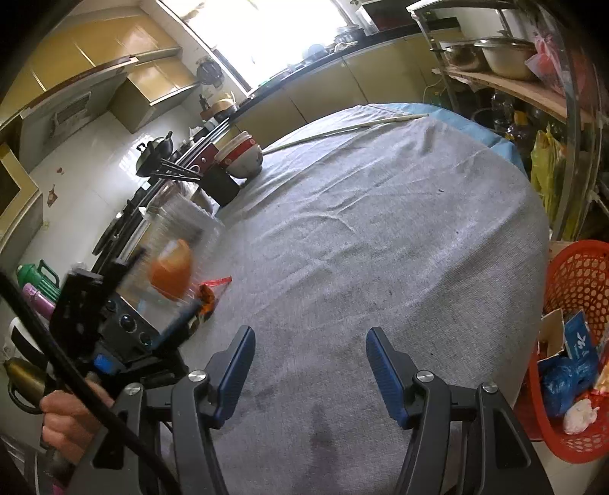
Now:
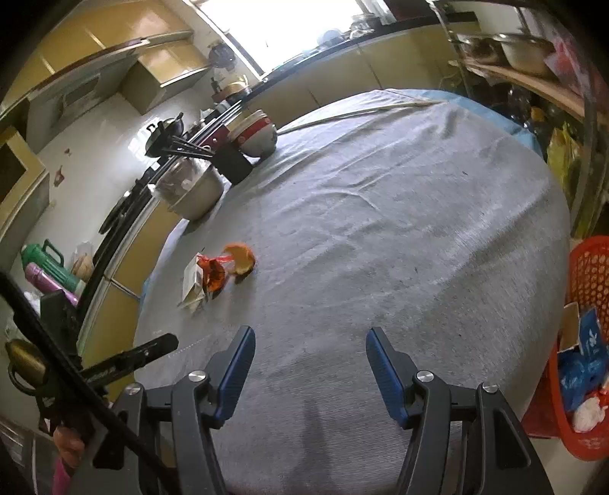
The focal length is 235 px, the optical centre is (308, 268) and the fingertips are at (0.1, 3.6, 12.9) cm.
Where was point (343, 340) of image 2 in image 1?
[322, 360]
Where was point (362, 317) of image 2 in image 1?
[339, 339]
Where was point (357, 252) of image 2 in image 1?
[335, 276]
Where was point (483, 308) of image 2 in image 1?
[454, 328]
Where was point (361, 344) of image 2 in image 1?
[339, 364]
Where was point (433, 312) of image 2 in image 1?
[405, 333]
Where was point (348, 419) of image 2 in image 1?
[328, 432]
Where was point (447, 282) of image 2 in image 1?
[419, 304]
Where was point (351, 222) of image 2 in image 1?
[330, 246]
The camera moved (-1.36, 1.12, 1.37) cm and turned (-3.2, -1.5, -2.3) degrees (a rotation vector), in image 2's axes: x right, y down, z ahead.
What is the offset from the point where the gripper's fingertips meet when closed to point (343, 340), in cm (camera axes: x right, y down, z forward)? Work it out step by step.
Same point in image 1: (322, 360)
Lens distortion: small
Corrected for the turn = (322, 360) rotated by (3.2, 1.5, 2.3) degrees = (324, 346)
Disparity in x = 324 - 343 = -19 px
Pixels from centre = 324 - 308 = 16 px
Depth = (focal length · move right - pixels from centre · move ahead) / disparity = (235 · (-1.36) - 16 · 1.37) / (-19) = (-319.6 - 21.92) / (-19) = -341.52 / (-19) = 18.0 cm
Right of the camera ≈ 2.8 cm
Down from the camera ≈ 5.7 cm
Offset = (right, down, depth) - fingertips = (2.8, 5.7, 18.0) - (0.1, 3.6, 12.9) = (2.7, 2.1, 5.1) cm
If I closed now, would that point be between the fingertips? no
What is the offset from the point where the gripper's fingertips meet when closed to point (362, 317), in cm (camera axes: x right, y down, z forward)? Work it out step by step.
Same point in image 1: (339, 339)
Lens distortion: small
Corrected for the turn = (339, 339) rotated by (3.2, 1.5, 2.3) degrees = (342, 326)
Disparity in x = 342 - 362 = -20 px
Pixels from centre = 342 - 308 = 34 px
Depth = (focal length · move right - pixels from centre · move ahead) / disparity = (235 · (-1.36) - 34 · 1.37) / (-20) = (-319.6 - 46.58) / (-20) = -366.18 / (-20) = 18.3 cm
Right of the camera ≈ 4.4 cm
Down from the camera ≈ 4.0 cm
Offset = (right, down, depth) - fingertips = (4.4, 4.0, 18.3) - (0.1, 3.6, 12.9) = (4.3, 0.4, 5.4) cm
If I closed now, would that point be between the fingertips? no
